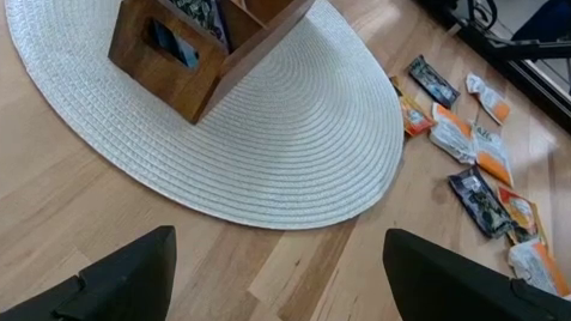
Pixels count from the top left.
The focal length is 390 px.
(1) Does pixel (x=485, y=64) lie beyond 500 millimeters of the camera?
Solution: Yes.
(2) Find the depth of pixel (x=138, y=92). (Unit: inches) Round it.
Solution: 11 inches.
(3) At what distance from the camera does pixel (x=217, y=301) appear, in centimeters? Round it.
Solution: 22 centimeters.
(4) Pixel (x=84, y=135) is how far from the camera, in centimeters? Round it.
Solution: 23 centimeters.
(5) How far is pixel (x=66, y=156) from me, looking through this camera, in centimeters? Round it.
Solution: 22 centimeters.
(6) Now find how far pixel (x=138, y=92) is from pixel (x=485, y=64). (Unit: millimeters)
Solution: 623 millimeters.
